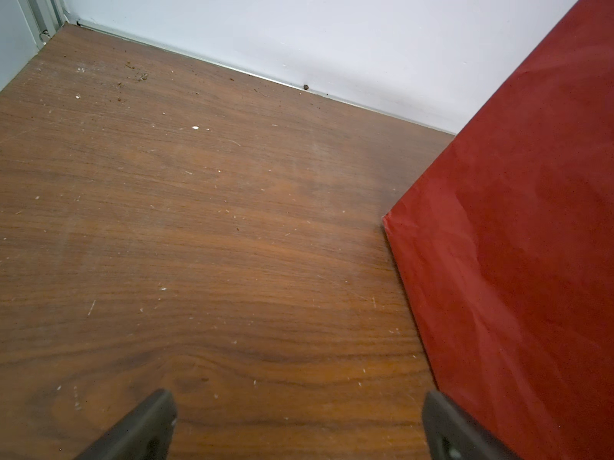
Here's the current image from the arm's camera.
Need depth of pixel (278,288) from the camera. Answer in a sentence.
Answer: Relative to the camera, pixel (278,288) sits at a depth of 20.0 centimeters.
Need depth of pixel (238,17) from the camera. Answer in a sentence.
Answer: Relative to the camera, pixel (238,17) sits at a depth of 35.2 centimeters.
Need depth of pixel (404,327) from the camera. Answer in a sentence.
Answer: Relative to the camera, pixel (404,327) sits at a depth of 21.6 centimeters.
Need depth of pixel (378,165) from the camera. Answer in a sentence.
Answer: Relative to the camera, pixel (378,165) sits at a depth of 34.5 centimeters.
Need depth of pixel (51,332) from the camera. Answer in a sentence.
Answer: Relative to the camera, pixel (51,332) sits at a depth of 13.9 centimeters.
